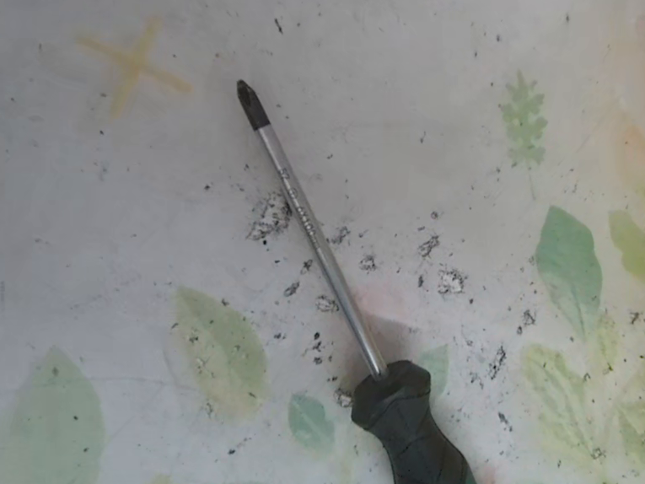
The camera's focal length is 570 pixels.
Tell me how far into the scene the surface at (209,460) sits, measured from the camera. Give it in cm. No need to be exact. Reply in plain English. From where the picture was taken, the surface at (209,460) is about 20cm away.
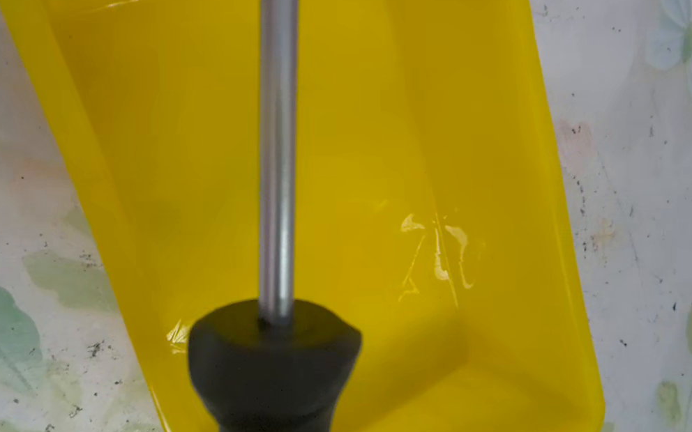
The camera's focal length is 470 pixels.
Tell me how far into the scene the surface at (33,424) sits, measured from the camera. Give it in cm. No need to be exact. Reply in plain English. From where the picture was taken, the surface at (33,424) is about 17cm away.
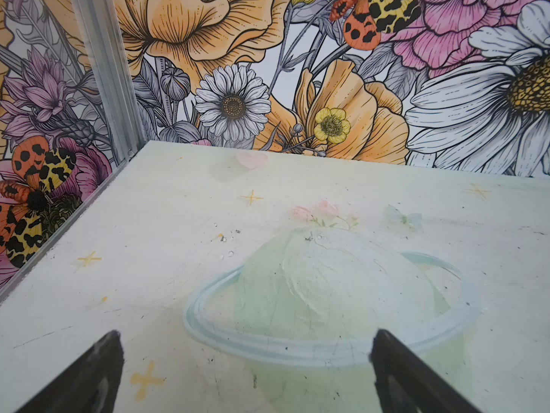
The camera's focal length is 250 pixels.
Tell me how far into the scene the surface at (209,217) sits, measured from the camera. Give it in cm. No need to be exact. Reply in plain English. From where the picture was taken, the surface at (209,217) is about 31cm away.
